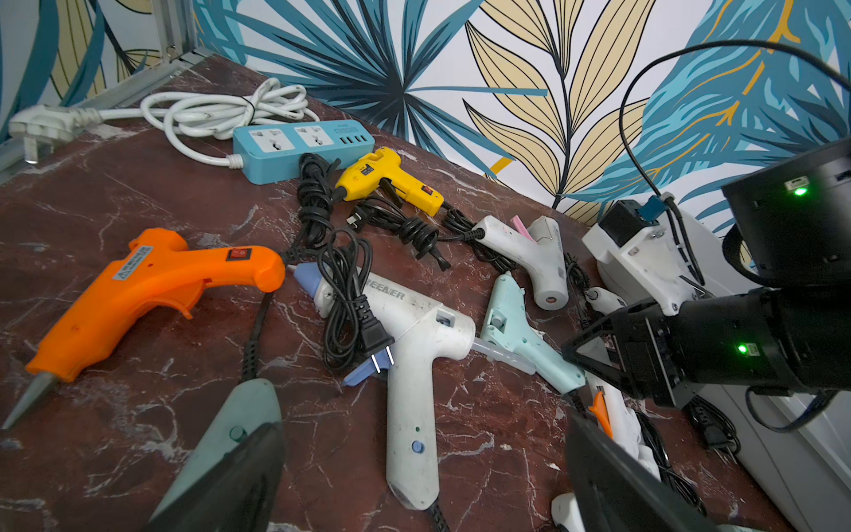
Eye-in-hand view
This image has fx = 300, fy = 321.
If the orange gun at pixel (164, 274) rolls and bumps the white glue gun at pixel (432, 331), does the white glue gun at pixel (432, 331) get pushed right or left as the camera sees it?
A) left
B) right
B
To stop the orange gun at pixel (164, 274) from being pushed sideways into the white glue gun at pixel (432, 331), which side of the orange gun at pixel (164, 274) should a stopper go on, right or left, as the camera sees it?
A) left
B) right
B
